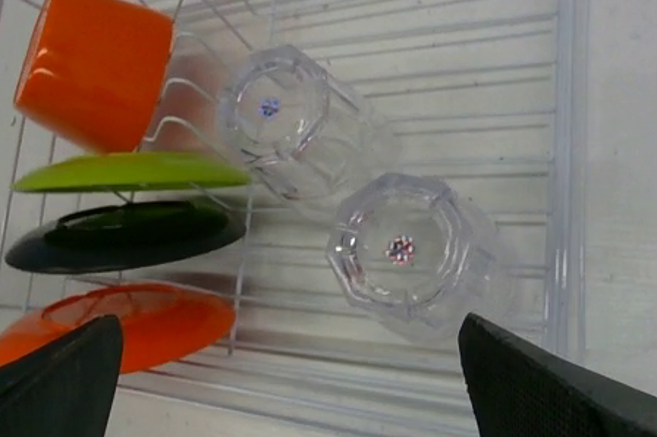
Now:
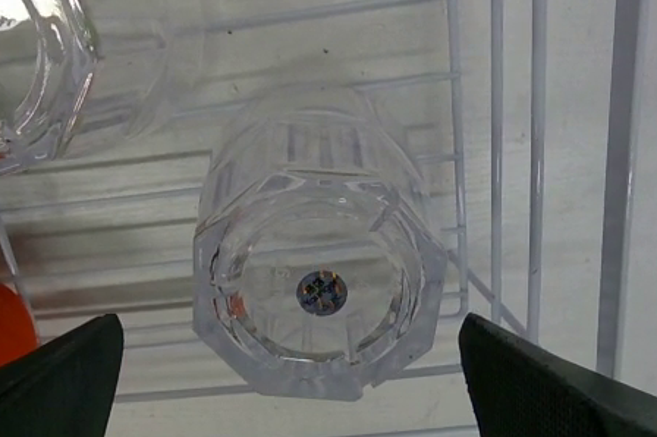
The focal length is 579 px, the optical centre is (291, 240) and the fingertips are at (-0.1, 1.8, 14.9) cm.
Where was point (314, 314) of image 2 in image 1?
[395, 262]
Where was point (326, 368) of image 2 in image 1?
[398, 299]
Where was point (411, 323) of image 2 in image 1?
[451, 286]
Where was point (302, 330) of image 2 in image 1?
[387, 273]
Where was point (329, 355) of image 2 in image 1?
[399, 290]
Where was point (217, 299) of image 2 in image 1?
[343, 238]
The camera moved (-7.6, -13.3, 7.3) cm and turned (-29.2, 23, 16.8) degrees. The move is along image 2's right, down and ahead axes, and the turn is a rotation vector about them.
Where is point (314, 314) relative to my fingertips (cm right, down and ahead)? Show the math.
In image 1: (395, 262)
Lens distortion: small
Without the rotation = (395, 262) rotated by (29.2, -23, -16.8) degrees = (108, -56)
Disparity in y = -56 - 314 = -370 px
Pixels from centre = -56 - 240 = -296 px
Depth = (focal length × move down - pixels from centre × move ahead) / disparity = (579 × (-13.3) - (-296) × 7.3) / (-370) = (-7700.7 - (-2160.8)) / (-370) = -5539.9 / (-370) = 15.0 cm
Right of the camera = (x - centre x) × depth / focal length = (314 - 291) × 15.0 / 579 = 0.6 cm
Down from the camera = (y - centre y) × depth / focal length = (314 - 240) × 15.0 / 579 = 1.9 cm
Offset = (right, down, depth) - fingertips = (0.6, 1.9, 15.0) - (-0.1, 1.8, 14.9) = (0.7, 0.1, 0.1) cm
If I closed now, would that point be between the fingertips? yes
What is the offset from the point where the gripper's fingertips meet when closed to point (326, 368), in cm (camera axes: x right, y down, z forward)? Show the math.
In image 1: (398, 299)
Lens distortion: small
Without the rotation = (398, 299) rotated by (29.2, -23, -16.8) degrees = (125, -12)
Disparity in y = -12 - 368 = -380 px
Pixels from centre = -12 - 240 = -252 px
Depth = (focal length × move down - pixels from centre × move ahead) / disparity = (579 × (-13.3) - (-252) × 7.3) / (-380) = (-7700.7 - (-1839.6)) / (-380) = -5861.1 / (-380) = 15.4 cm
Right of the camera = (x - centre x) × depth / focal length = (326 - 291) × 15.4 / 579 = 0.9 cm
Down from the camera = (y - centre y) × depth / focal length = (368 - 240) × 15.4 / 579 = 3.4 cm
Offset = (right, down, depth) - fingertips = (0.9, 3.4, 15.4) - (-0.1, 1.8, 14.9) = (1.0, 1.6, 0.5) cm
If I closed now, would that point be between the fingertips? maybe
